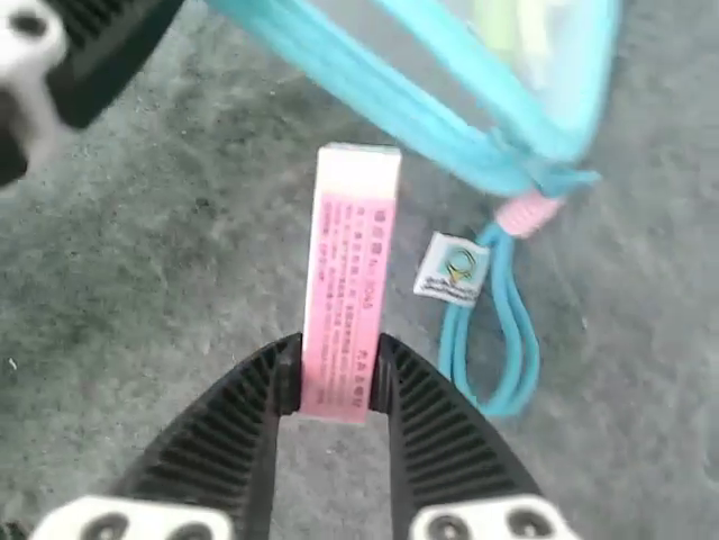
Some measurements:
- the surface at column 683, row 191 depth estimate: 23.5 centimeters
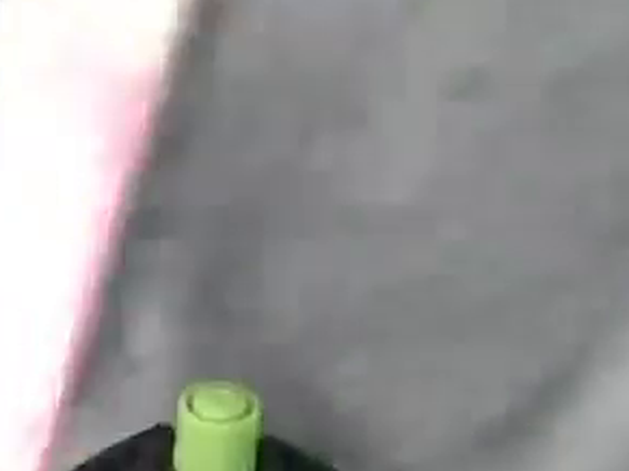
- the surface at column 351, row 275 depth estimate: 11.6 centimeters
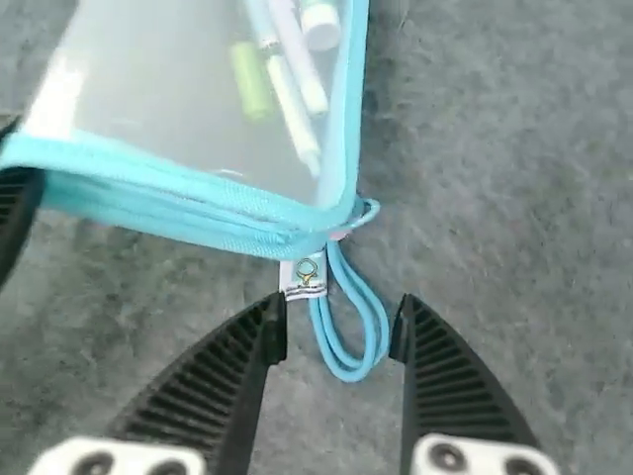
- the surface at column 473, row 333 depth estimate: 26.8 centimeters
